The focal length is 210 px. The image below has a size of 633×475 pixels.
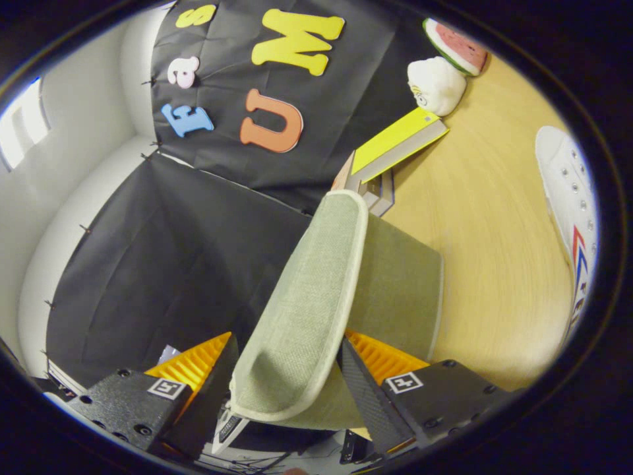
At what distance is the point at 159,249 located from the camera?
2.934ft

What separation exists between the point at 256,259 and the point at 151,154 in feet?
4.198

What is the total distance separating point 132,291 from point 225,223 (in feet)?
2.260

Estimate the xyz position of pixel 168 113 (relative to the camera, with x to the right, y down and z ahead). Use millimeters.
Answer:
(-880, -921, 856)

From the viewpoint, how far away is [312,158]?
2.944 feet

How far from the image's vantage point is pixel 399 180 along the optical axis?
53.2 cm

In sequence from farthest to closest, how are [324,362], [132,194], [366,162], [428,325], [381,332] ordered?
[132,194], [366,162], [428,325], [381,332], [324,362]

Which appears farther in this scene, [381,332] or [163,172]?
[163,172]

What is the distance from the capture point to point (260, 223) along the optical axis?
1065 mm

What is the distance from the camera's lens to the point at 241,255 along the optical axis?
3.226ft

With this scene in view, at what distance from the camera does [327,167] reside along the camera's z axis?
90.9 cm

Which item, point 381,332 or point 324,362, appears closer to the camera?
point 324,362

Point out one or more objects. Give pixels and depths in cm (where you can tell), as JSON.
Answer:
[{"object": "shoe", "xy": [572, 211]}, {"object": "table", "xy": [490, 264]}, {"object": "book", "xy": [394, 142]}, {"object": "storage box lid", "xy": [312, 297], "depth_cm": 13.1}]

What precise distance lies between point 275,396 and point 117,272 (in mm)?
1265

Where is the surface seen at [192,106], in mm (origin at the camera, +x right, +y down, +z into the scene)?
(-638, -846, 793)

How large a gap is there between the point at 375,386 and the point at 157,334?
1.138 metres

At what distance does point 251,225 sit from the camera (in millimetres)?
1052

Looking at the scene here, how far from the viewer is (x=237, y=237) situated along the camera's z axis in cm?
101.2
